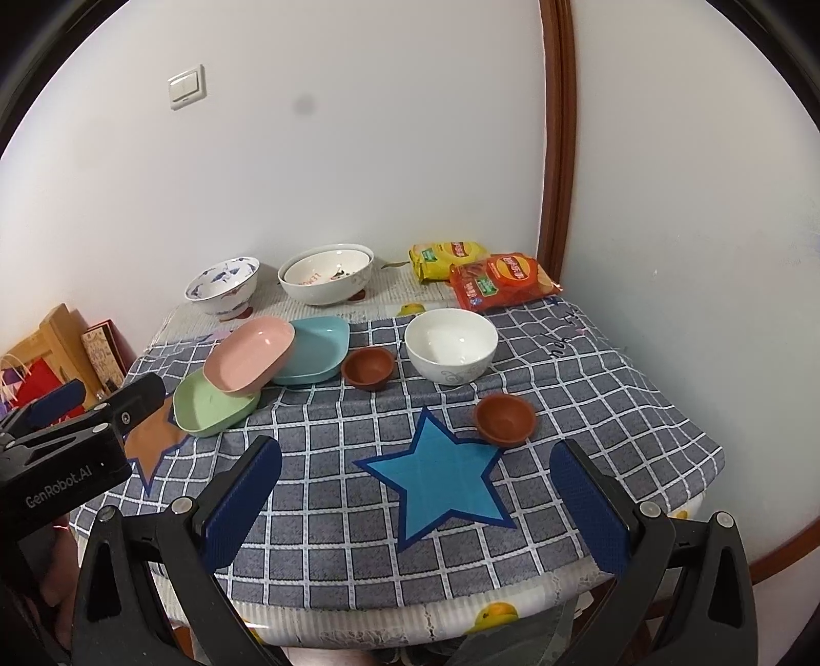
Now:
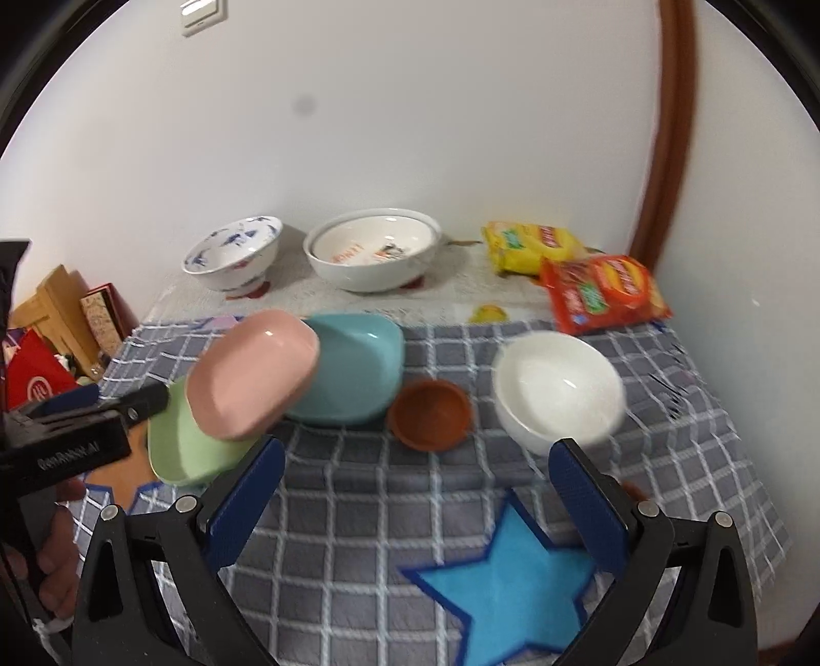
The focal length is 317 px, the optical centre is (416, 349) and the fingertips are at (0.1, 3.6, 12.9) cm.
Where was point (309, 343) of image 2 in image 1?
[289, 332]
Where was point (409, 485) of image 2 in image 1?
[357, 410]
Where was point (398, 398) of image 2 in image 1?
[347, 360]
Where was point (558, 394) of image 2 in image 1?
[453, 347]
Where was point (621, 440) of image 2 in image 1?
[506, 372]
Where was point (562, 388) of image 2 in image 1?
[456, 343]
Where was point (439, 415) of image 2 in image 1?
[375, 369]
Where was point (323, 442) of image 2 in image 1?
[300, 394]
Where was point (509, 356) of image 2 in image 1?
[417, 326]
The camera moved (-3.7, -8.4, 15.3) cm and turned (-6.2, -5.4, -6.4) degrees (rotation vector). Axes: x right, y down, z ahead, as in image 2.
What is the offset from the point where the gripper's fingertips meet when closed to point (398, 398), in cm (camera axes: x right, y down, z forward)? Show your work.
In image 1: (347, 360)
Lens distortion: small
With the camera's turn undone = (347, 360) rotated by (6.2, 5.4, 6.4) degrees = (379, 320)
Parallax in y = 320 - 398 = -78 px
Pixels from centre = 320 - 349 = -29 px
Depth = (focal length · move down - pixels from centre · move ahead) / parallax = (317 · (-8.4) - (-29) · 15.3) / (-78) = (-2662.8 - (-443.7)) / (-78) = -2219.1 / (-78) = 28.4 cm
Right of the camera = (x - centre x) · depth / focal length = (398 - 416) · 28.4 / 317 = -1.6 cm
Down from the camera = (y - centre y) · depth / focal length = (398 - 349) · 28.4 / 317 = 4.4 cm
From the fingertips = (right, down, depth) - fingertips = (-1.6, 4.4, 28.4) - (0.1, 3.6, 12.9) = (-1.7, 0.8, 15.5) cm
If I closed now, would that point be between the fingertips? no
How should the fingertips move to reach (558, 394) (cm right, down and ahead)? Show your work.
In image 1: (453, 347)
Lens distortion: small
With the camera's turn undone = (453, 347) rotated by (6.2, 5.4, 6.4) degrees = (486, 318)
Parallax in y = 318 - 394 = -76 px
Pixels from centre = 318 - 349 = -31 px
Depth = (focal length · move down - pixels from centre · move ahead) / parallax = (317 · (-8.4) - (-31) · 15.3) / (-76) = (-2662.8 - (-474.3)) / (-76) = -2188.5 / (-76) = 28.8 cm
Right of the camera ≈ 14.0 cm
Down from the camera ≈ 4.4 cm
From the fingertips = (right, down, depth) - fingertips = (14.0, 4.4, 28.8) - (0.1, 3.6, 12.9) = (13.9, 0.8, 15.9) cm
If I closed now, would that point be between the fingertips? no
